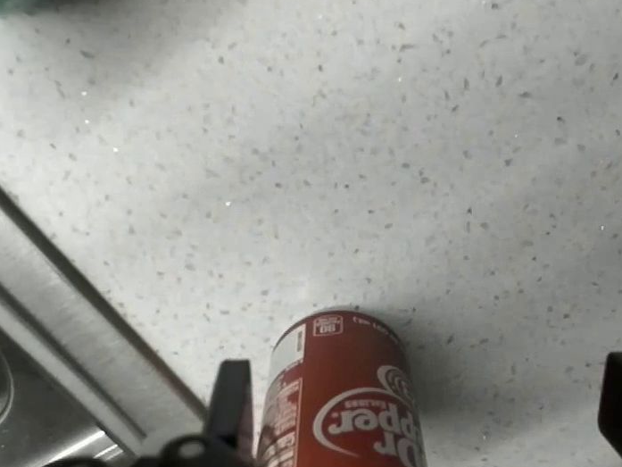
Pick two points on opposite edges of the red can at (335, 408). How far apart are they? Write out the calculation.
Physical span: about 5.4 cm
Endpoints: (264, 398), (419, 420)
Apparent span = sqrt((419 - 264)^2 + (420 - 398)^2) = 157 px
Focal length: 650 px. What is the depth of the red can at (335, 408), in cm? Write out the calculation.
Depth = focal length * physical span / apparent span = 650 * 5.4 / 157 = 22.4 cm
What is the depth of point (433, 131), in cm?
22.4
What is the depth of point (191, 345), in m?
0.271
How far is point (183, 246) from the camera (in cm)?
24.9
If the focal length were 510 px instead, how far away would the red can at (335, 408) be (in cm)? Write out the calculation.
Depth = focal length * physical span / apparent span = 510 * 5.4 / 157 = 17.5 cm
